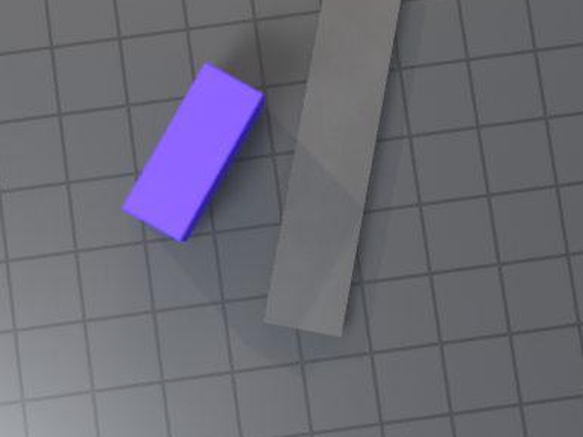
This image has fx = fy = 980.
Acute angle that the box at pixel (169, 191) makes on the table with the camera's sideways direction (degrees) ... 61
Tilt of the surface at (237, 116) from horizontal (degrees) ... 1
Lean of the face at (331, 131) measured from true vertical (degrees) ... 90
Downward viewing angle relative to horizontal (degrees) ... 88
